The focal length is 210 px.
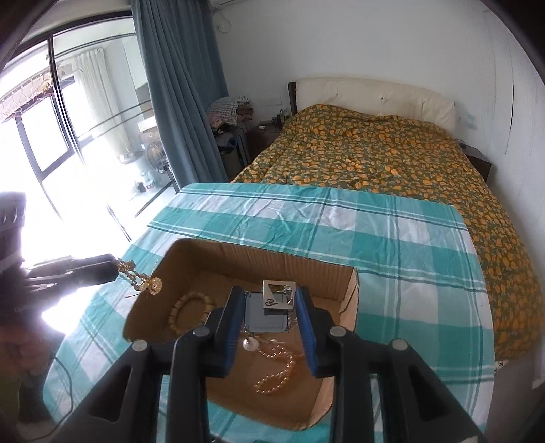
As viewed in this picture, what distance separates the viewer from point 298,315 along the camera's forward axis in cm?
10.2

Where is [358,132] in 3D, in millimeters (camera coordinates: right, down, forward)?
(737, -844, 1447)

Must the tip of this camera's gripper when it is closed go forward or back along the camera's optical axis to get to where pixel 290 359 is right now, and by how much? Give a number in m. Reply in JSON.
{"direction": "forward", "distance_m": 0.113}

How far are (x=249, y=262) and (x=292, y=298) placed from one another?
192 mm

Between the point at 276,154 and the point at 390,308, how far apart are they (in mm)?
1367

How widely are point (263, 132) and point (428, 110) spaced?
1742 mm

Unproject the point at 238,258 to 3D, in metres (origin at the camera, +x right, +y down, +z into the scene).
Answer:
(-0.044, 0.034, 0.311)

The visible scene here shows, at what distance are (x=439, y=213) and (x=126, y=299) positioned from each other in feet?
2.478

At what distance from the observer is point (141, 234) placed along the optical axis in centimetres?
52.9

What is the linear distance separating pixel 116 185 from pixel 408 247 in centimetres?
314.4

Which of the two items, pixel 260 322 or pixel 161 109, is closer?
pixel 260 322

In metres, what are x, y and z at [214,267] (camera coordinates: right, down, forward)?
(-0.097, 0.056, 0.361)

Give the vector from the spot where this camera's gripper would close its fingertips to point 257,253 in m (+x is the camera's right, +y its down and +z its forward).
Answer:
(-0.017, -0.013, 0.155)

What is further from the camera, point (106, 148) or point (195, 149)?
point (106, 148)

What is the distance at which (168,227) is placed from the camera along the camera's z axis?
52.8cm

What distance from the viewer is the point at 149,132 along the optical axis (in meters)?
2.058

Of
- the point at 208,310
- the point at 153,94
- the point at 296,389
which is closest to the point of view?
the point at 296,389

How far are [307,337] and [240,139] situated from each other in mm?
2276

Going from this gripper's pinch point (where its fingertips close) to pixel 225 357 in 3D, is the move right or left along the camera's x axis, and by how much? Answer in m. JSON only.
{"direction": "left", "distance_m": 0.017}

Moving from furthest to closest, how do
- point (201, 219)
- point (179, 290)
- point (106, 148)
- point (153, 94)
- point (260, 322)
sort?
point (106, 148)
point (153, 94)
point (201, 219)
point (179, 290)
point (260, 322)

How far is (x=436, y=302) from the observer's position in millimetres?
250

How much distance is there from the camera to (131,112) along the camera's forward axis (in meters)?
1.993

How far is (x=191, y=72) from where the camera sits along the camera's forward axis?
4.459 ft

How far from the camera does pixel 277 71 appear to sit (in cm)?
169.9

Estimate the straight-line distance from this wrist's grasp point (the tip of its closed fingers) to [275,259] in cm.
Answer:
15.0

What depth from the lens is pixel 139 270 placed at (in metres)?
0.424

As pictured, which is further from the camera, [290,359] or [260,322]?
[290,359]
